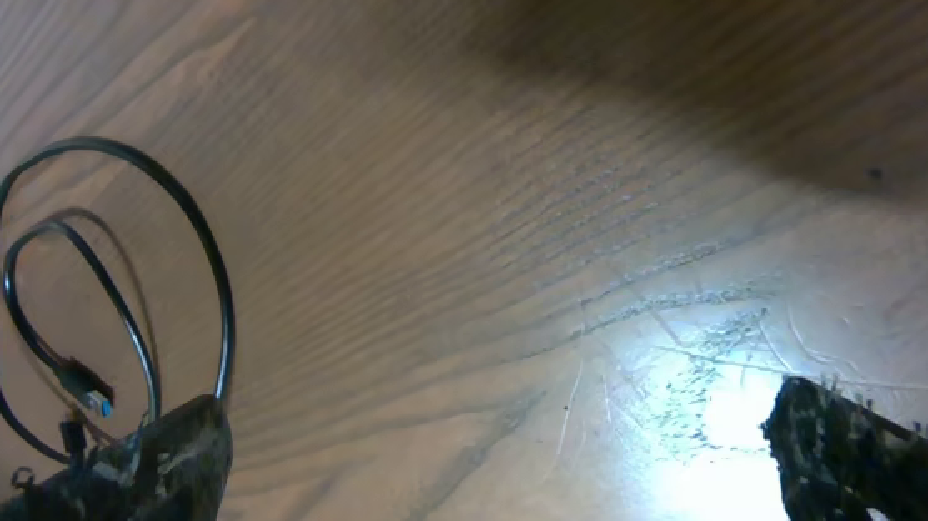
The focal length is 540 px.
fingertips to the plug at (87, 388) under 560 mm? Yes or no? Yes
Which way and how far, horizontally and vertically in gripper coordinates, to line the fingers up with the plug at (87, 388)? Left by 233 mm; down by 134 mm
